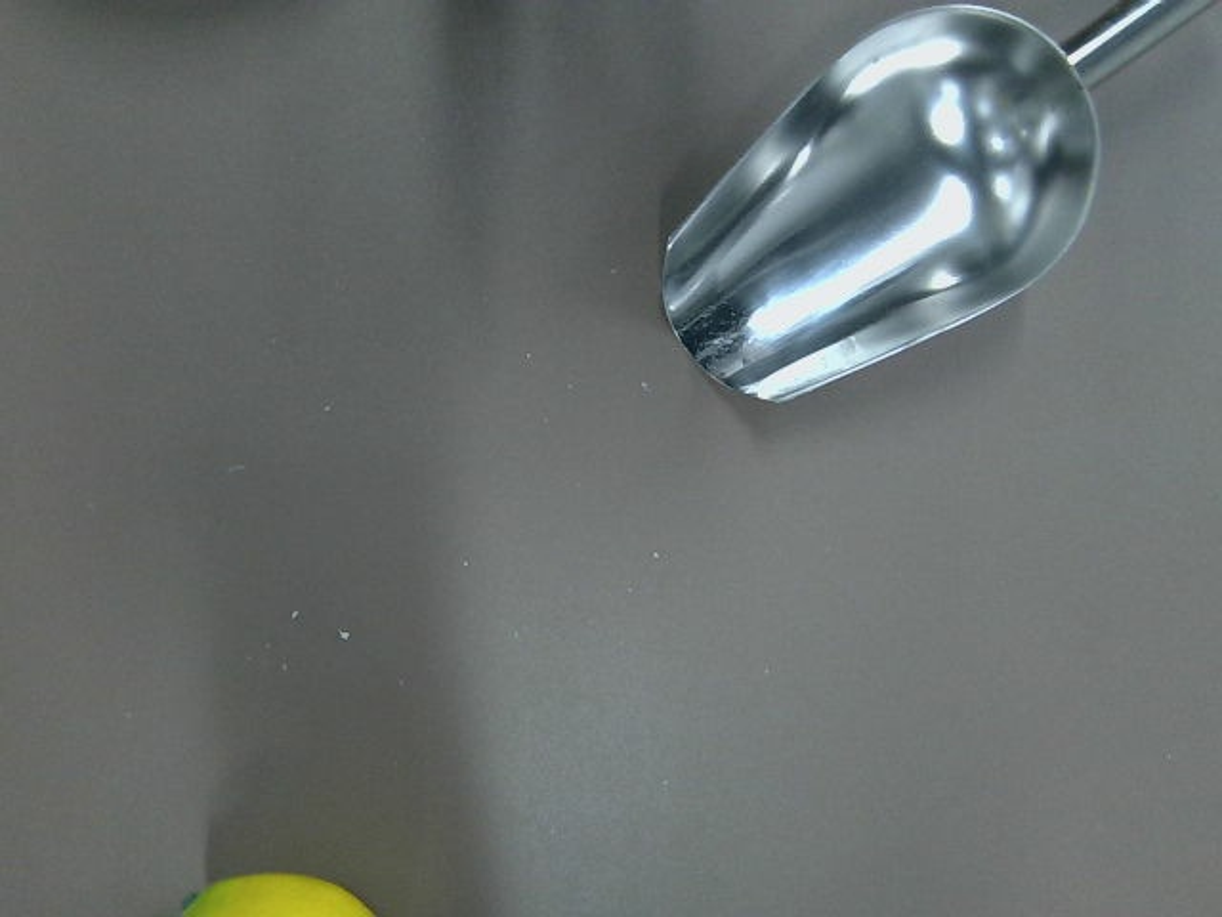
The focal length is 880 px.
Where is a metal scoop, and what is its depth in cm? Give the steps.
Pixel: (898, 191)
Opposite edges: (839, 60), (1042, 276)
Span in pixels = sqrt((1042 - 839)**2 + (276 - 60)**2) = 296 px
Physical span ~ 10.0 cm
Distance from the camera = focal length * physical span / span in pixels = 880 * 10.0 / 296 = 29.7 cm
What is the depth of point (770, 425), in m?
0.33
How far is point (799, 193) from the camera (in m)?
0.31
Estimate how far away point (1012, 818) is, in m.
0.35
